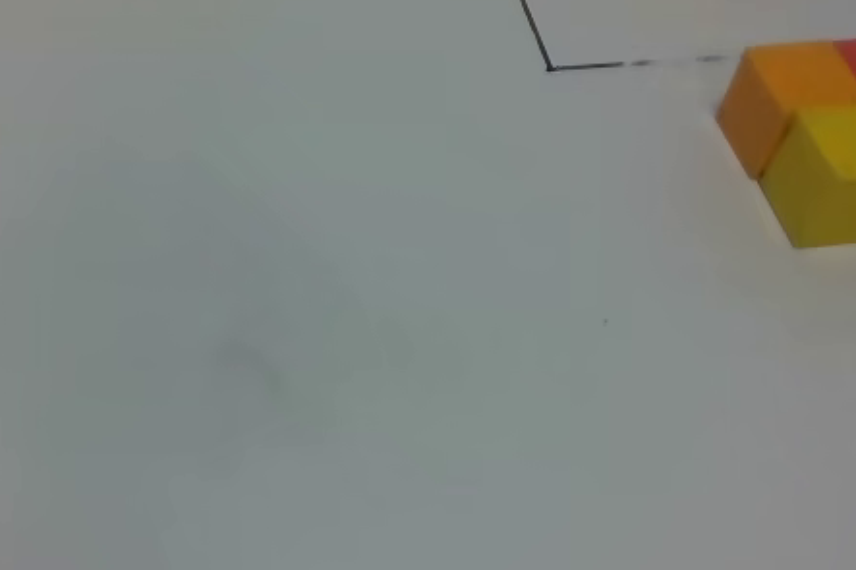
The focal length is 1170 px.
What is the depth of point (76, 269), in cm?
46.1
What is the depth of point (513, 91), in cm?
53.3
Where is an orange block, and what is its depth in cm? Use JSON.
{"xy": [779, 80], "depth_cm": 48.8}
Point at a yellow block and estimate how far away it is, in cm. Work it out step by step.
Location: (845, 174)
Endpoints: (838, 106), (848, 243)
Apparent size = sqrt((848 - 838)**2 + (243 - 106)**2) = 137 px
Physical size ~ 5.5 cm
Distance from the camera = focal length * physical size / apparent size = 1170 * 5.5 / 137 = 47.0 cm
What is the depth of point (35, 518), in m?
0.395
